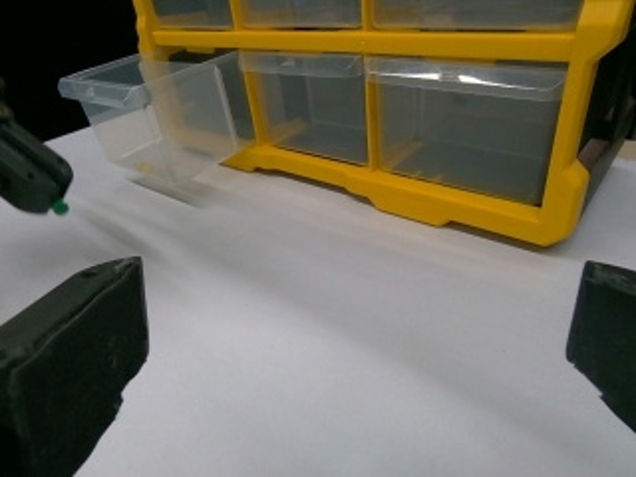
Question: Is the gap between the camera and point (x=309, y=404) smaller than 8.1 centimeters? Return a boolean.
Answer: false

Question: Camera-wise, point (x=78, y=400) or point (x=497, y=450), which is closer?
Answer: Point (x=78, y=400) is closer to the camera.

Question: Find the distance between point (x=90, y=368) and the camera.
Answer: About 7.1 centimeters from the camera.

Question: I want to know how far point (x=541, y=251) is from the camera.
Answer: The camera is 26.0 centimeters from point (x=541, y=251).

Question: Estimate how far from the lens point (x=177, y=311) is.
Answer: Close to 25.2 centimeters.

